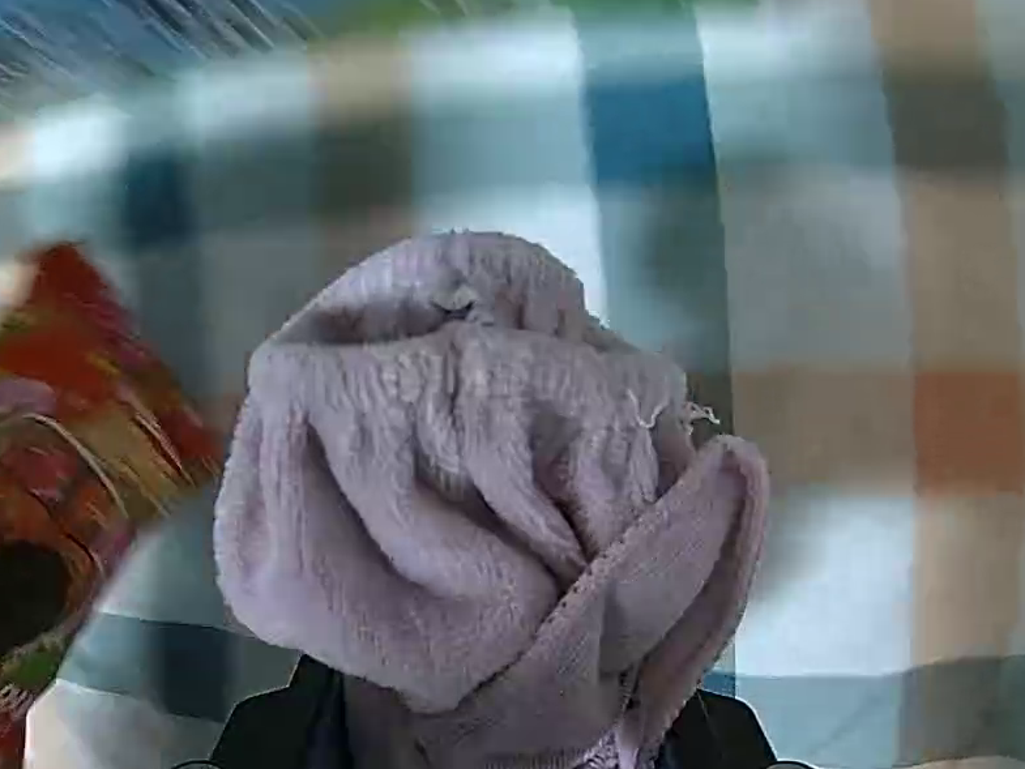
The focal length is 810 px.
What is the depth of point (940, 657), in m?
0.161
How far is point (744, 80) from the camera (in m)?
0.161
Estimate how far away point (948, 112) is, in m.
0.149
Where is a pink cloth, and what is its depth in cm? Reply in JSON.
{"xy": [477, 505], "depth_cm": 8.1}
